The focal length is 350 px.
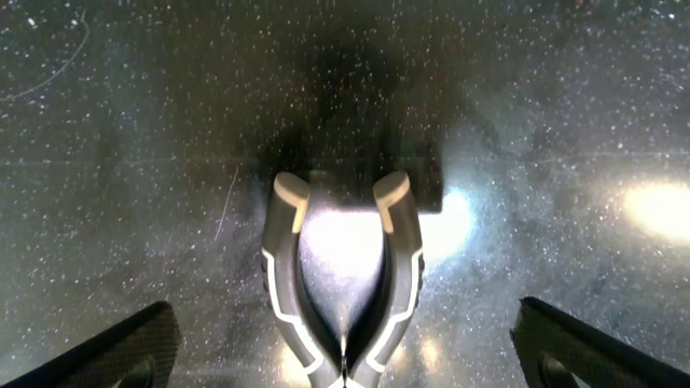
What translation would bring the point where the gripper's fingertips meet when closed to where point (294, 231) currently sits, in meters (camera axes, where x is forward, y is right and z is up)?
(0.017, -0.014, 0.024)

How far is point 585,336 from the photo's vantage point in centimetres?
7.0

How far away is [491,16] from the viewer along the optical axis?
0.357 feet

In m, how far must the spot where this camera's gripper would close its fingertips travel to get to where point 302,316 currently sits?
0.034

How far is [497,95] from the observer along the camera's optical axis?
11.7 centimetres

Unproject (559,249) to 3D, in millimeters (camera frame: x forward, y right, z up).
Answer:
(139, 89, -22)

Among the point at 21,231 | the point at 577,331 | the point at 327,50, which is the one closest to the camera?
the point at 577,331

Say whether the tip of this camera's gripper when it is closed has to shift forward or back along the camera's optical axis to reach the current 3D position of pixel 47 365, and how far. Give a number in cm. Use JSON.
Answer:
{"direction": "back", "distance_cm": 3.0}

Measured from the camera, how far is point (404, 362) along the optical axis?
0.155 meters

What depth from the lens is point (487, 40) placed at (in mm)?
111

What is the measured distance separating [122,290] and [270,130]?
9.0 centimetres

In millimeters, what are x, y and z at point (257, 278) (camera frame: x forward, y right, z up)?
(138, -32, -33)

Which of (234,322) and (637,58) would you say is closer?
(637,58)

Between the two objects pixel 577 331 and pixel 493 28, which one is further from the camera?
pixel 493 28

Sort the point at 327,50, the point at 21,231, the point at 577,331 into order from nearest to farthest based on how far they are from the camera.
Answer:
the point at 577,331 < the point at 327,50 < the point at 21,231

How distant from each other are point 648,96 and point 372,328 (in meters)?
0.128

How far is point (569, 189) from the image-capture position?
0.130m

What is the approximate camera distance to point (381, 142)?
4.72 inches

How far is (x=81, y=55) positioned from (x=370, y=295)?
0.131 meters

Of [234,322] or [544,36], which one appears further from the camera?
[234,322]

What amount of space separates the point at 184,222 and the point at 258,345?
0.204ft

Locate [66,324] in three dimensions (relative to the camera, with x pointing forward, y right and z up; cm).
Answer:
(14.5, -11.3, -5.4)

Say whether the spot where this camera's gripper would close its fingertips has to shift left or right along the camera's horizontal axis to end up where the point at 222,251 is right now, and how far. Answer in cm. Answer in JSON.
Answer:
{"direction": "left", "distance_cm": 4.4}

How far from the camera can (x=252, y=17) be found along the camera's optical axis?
0.105 m

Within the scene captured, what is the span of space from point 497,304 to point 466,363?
33 mm

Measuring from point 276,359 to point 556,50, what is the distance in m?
0.159

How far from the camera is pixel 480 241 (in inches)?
5.36
